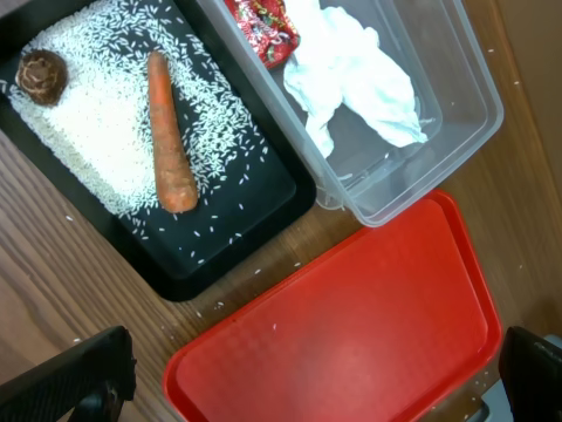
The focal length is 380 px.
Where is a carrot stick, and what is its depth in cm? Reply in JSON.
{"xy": [176, 192], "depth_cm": 34.3}
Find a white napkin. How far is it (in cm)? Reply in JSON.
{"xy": [340, 70], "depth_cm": 37.5}
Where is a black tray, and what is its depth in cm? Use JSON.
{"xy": [275, 197], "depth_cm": 41.4}
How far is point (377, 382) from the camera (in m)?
0.52
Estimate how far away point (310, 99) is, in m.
0.38
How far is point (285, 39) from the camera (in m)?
0.35
